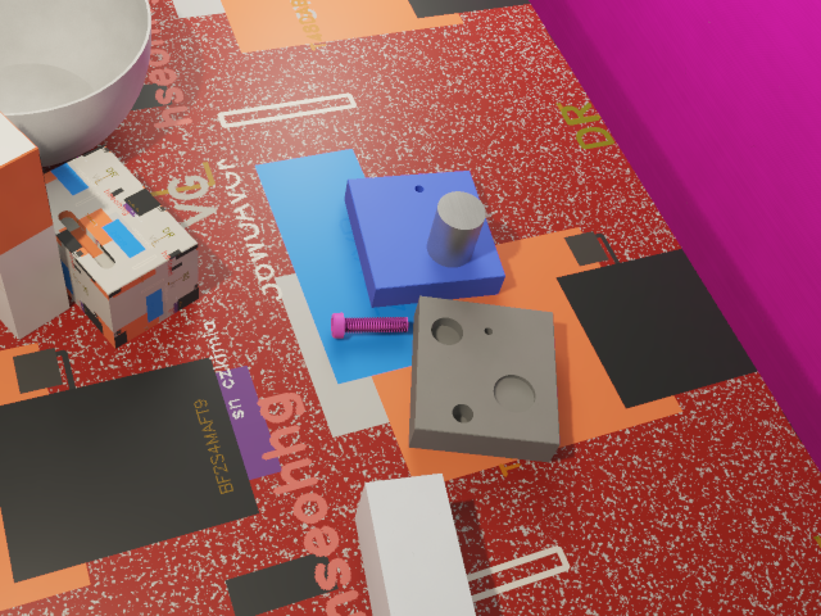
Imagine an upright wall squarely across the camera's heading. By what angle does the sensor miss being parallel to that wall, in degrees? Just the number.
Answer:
55
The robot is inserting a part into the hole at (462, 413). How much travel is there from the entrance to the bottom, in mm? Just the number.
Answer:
14
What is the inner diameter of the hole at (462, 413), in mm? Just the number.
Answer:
12
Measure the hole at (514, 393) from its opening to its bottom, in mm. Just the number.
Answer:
3
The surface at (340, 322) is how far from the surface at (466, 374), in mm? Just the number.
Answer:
83
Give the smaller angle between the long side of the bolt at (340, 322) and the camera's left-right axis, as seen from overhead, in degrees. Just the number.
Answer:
7
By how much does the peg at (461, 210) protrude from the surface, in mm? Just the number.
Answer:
39
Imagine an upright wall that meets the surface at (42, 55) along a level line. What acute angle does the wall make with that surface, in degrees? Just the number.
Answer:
44
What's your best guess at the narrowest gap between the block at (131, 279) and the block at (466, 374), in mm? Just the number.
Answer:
135
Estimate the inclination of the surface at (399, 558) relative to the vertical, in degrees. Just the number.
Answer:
90
